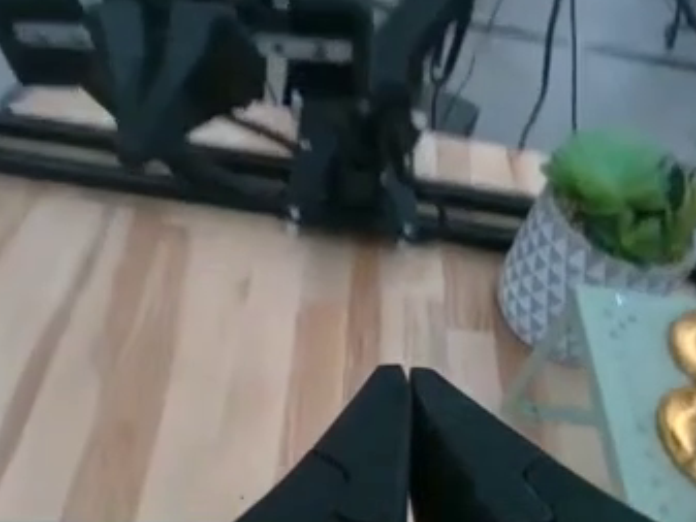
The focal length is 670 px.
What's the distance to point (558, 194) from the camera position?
About 53.0 cm.
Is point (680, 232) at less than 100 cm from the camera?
Yes.
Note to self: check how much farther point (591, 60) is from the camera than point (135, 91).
About 245.7 cm.
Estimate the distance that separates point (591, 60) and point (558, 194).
About 248.1 cm.
